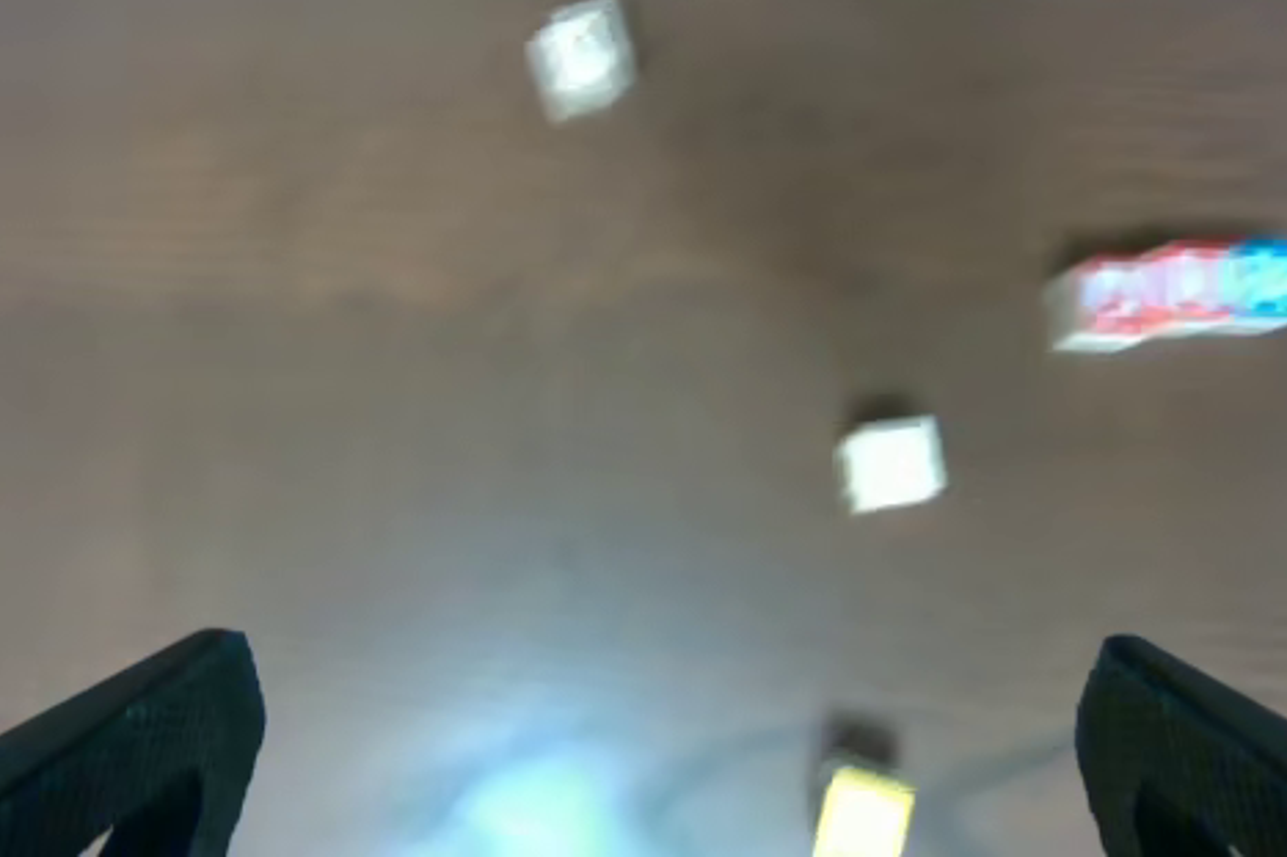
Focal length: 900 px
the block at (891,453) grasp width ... 0.039 m
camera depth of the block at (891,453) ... 0.351 m
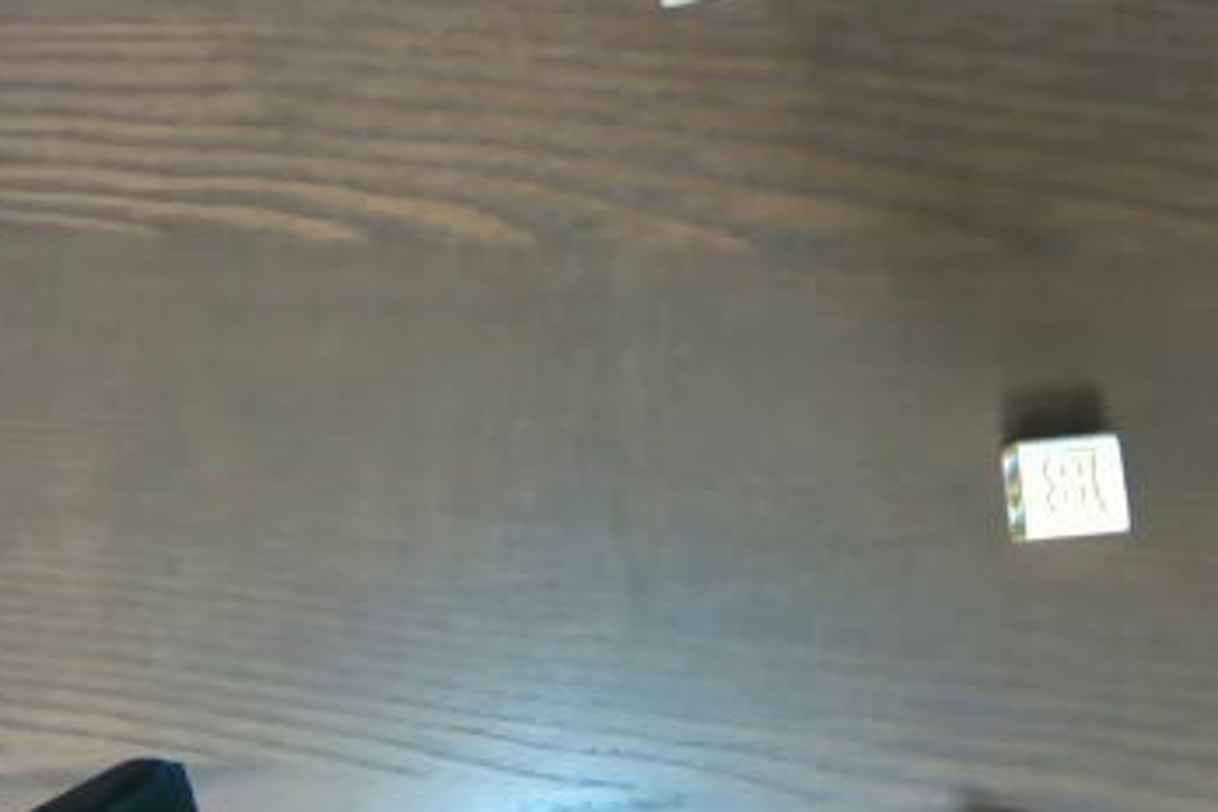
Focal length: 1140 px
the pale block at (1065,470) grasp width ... 0.036 m
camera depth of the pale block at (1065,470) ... 0.340 m
